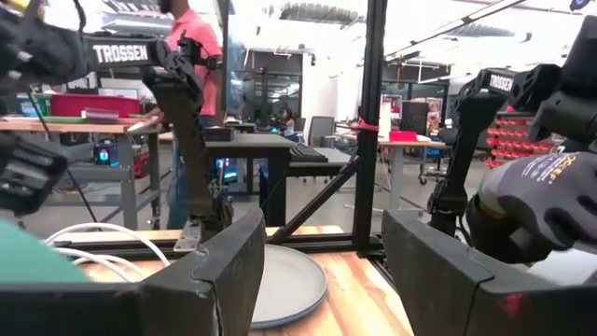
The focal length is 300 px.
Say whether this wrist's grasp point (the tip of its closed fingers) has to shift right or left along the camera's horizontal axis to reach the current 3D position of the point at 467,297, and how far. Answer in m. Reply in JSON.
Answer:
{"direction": "right", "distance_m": 0.024}

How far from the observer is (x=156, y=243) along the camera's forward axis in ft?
2.369

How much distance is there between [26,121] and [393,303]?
2.433 meters

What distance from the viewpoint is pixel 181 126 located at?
56.8cm

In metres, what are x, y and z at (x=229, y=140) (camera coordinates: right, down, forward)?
(-0.299, -0.126, 1.256)

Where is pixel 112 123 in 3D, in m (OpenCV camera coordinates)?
(-1.294, -0.324, 2.056)

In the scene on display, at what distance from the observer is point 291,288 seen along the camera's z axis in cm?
58.7

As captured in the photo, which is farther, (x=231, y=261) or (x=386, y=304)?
(x=386, y=304)

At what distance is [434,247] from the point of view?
7.4cm

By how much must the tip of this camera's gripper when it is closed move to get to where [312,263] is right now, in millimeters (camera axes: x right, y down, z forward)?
(15, 177, 529)

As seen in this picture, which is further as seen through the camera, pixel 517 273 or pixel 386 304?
pixel 386 304

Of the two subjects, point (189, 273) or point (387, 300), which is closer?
point (189, 273)

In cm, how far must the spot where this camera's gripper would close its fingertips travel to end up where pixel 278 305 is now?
47.8

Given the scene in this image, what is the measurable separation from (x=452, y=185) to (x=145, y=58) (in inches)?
28.88

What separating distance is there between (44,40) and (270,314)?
18.39 inches

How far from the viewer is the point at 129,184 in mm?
2130

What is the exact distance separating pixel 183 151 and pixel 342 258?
1.428ft

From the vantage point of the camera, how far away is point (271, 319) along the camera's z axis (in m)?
0.476

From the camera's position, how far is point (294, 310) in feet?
1.700

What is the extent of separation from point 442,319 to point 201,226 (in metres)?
0.682

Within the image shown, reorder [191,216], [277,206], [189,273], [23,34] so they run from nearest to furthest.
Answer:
[189,273] < [23,34] < [191,216] < [277,206]

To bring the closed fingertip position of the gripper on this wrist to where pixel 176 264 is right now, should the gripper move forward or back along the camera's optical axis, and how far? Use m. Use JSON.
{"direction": "back", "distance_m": 0.045}

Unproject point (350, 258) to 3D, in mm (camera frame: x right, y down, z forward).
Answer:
(119, 210, 728)

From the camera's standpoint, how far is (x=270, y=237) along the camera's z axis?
0.769 m

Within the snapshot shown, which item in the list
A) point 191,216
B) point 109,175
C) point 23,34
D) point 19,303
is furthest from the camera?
point 109,175

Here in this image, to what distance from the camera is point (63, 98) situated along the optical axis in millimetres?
2074

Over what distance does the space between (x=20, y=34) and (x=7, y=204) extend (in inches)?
5.97
